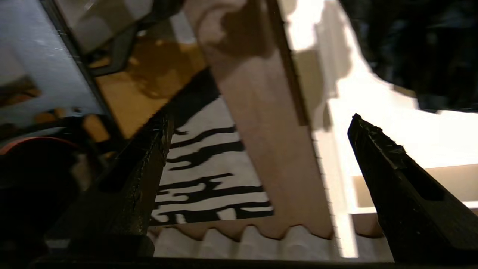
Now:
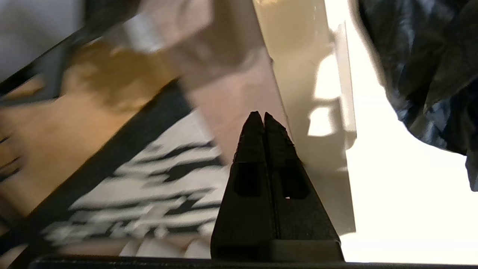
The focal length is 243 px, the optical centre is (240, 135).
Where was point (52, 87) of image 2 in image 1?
[120, 61]
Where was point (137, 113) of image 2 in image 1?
[168, 100]
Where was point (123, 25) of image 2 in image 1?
[165, 23]
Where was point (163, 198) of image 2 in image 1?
[185, 183]
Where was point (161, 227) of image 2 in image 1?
[180, 215]
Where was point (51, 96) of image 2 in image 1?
[118, 69]
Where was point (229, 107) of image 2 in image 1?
[250, 94]
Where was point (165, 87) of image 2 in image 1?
[193, 78]
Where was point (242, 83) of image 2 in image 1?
[262, 72]
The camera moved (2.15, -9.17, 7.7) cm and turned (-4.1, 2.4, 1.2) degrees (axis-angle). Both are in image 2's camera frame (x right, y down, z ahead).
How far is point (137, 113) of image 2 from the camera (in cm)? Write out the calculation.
Match in image 1: (168, 100)
Lens distortion: small
Corrected for the turn = (168, 100) rotated by (4.1, -2.4, -1.2) degrees = (155, 83)
Disparity in y = 83 − 113 = -30 px
Pixels from centre = 83 − 135 = -52 px
Depth = (focal length × move down − pixels from centre × move ahead) ÷ disparity = (243 × (-9.17) − (-52) × 7.7) ÷ (-30) = (-2228.31 − (-400.4)) ÷ (-30) = -1827.91 ÷ (-30) = 60.9 cm
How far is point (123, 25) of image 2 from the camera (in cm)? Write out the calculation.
Match in image 1: (165, 23)
Lens distortion: small
Corrected for the turn = (165, 23) rotated by (4.1, -2.4, -1.2) degrees = (148, 1)
Disparity in x = 148 − 123 = 25 px
Pixels from centre = 148 − 240 = -92 px
Depth = (focal length × move right − pixels from centre × move ahead) ÷ disparity = (243 × 2.15 − (-92) × 7.7) ÷ 25 = (522.45 − (-708.4)) ÷ 25 = 1230.85 ÷ 25 = 49.2 cm
